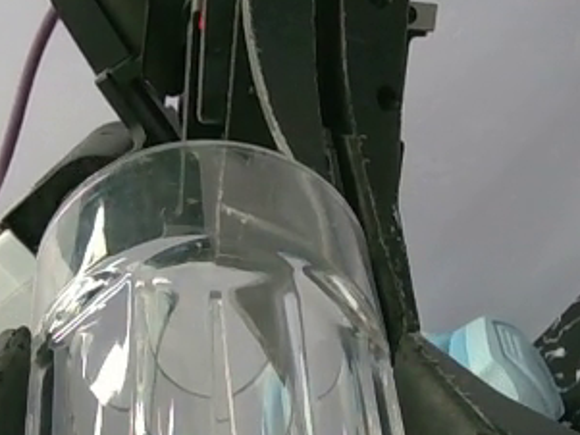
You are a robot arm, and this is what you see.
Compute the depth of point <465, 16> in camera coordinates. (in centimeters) 73.8 cm
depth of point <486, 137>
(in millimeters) 763 mm
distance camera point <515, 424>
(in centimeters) 9.6 cm
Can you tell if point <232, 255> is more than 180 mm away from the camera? no
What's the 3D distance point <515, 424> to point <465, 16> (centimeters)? 69.2 cm
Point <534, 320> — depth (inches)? 30.8 in
